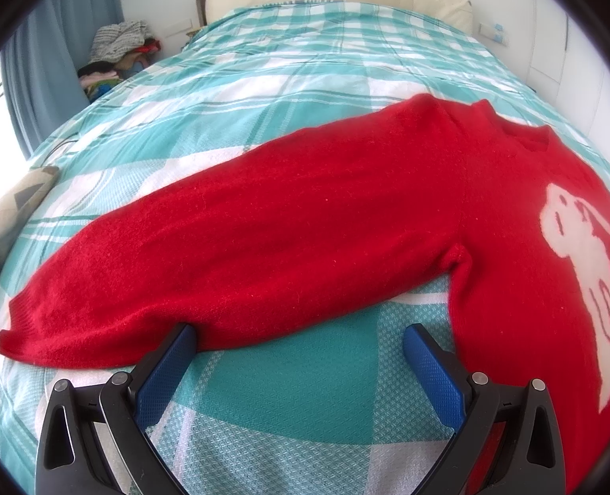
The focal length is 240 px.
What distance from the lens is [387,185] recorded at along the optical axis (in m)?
0.131

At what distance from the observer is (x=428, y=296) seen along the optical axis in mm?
97

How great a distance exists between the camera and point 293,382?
78 mm

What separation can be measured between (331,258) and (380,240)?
0.084 ft

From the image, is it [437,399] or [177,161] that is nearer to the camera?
[437,399]

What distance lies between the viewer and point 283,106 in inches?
7.82

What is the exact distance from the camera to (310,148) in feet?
0.485

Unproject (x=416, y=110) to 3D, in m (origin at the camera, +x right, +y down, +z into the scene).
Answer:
(0.095, -0.117, 0.170)

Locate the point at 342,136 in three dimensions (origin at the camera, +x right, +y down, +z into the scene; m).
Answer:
(0.026, -0.076, 0.154)

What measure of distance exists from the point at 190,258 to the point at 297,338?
0.063 m

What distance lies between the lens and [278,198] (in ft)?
0.419

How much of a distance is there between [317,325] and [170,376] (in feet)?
0.202

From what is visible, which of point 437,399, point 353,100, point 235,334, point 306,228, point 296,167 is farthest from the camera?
point 353,100

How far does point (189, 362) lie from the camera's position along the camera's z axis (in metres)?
0.084

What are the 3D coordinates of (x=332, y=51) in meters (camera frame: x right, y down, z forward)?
(0.068, -0.468, 0.444)

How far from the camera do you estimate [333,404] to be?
0.235 ft

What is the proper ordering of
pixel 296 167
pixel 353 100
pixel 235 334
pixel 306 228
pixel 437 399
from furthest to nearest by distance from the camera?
pixel 353 100, pixel 296 167, pixel 306 228, pixel 235 334, pixel 437 399

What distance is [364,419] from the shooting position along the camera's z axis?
68mm

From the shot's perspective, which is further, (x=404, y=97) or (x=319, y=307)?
(x=404, y=97)

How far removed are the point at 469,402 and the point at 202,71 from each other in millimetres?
618

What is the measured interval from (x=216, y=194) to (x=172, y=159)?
8.3 cm

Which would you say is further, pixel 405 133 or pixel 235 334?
pixel 405 133

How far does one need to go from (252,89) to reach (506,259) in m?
0.293
